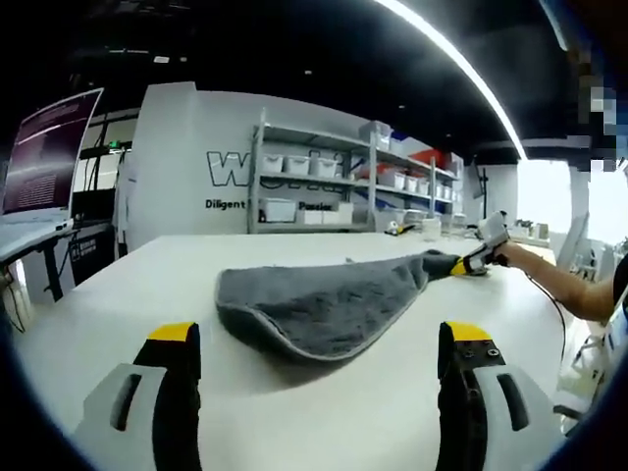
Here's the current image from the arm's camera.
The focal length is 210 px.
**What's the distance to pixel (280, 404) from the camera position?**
0.12 m

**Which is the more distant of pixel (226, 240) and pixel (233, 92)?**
Pixel (233, 92)

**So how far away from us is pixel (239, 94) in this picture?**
2.35 m

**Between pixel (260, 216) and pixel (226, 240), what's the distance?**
1.67 m

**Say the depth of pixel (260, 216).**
2.46 m

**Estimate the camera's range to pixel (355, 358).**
0.19 m

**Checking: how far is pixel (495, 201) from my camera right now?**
4.03 m

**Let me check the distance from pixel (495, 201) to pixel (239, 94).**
6.21 m

